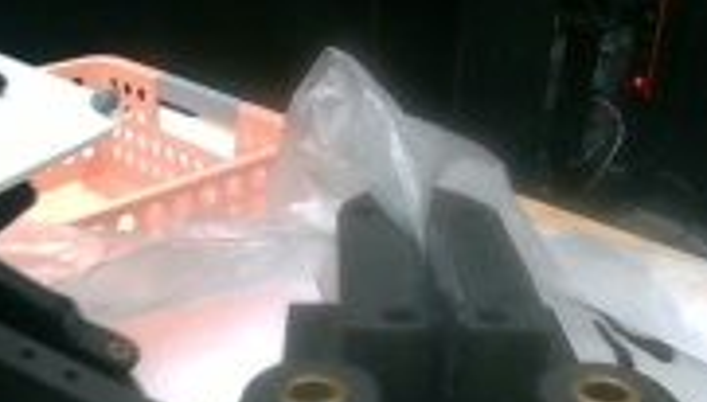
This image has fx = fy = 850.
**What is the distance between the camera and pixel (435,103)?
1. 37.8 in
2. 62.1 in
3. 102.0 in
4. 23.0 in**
2. 62.1 in

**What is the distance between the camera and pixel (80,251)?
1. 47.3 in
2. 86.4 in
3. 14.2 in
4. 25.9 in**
3. 14.2 in

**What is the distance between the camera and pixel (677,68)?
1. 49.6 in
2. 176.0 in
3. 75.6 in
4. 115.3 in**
3. 75.6 in

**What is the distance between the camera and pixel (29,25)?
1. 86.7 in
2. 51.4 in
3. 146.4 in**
2. 51.4 in

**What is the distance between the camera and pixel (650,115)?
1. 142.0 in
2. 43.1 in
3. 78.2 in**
3. 78.2 in

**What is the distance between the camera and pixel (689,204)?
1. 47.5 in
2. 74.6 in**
2. 74.6 in

